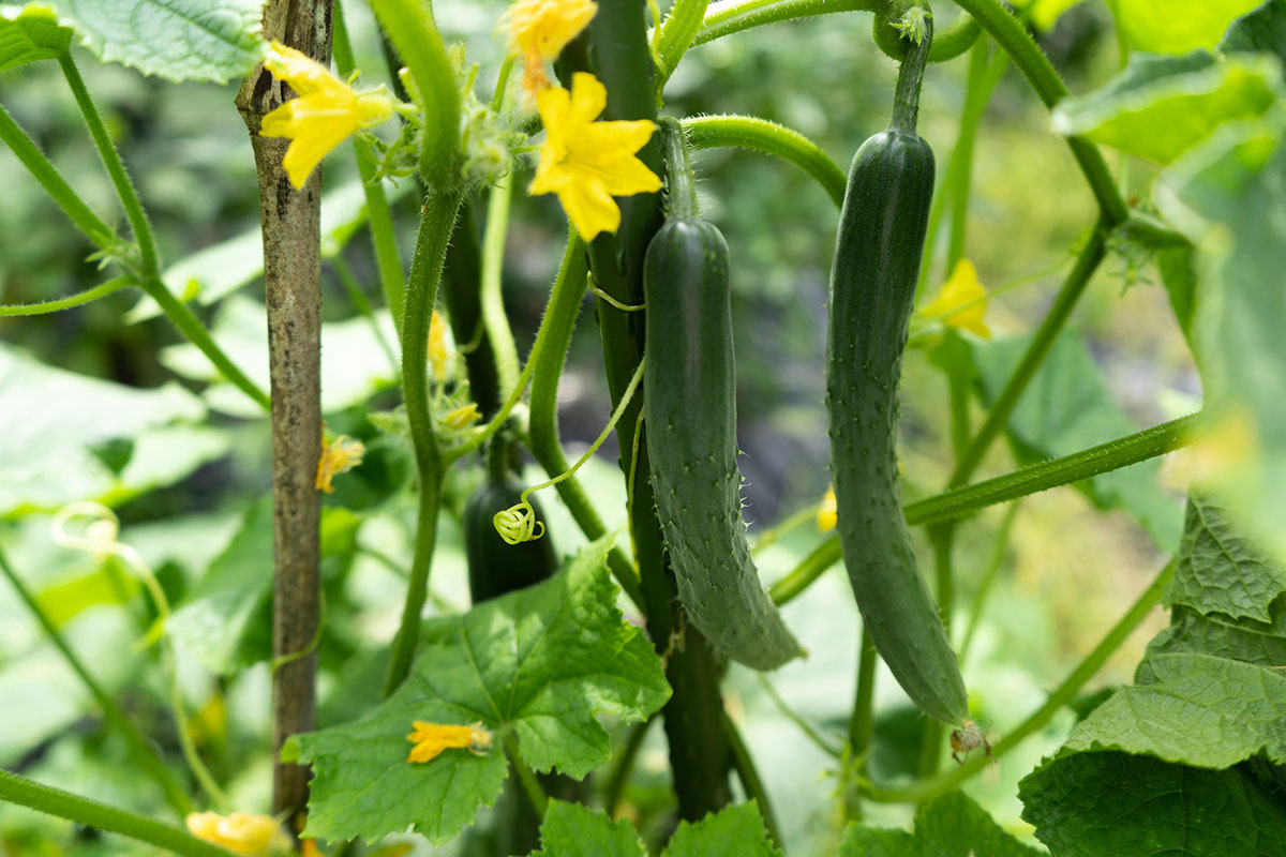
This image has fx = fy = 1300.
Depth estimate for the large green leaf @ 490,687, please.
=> Approx. 48.2 cm.
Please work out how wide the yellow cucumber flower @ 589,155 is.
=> Approx. 4.5 cm.
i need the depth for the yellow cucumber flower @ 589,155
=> Approx. 37.1 cm.
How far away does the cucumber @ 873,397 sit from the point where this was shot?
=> Approx. 42.4 cm.
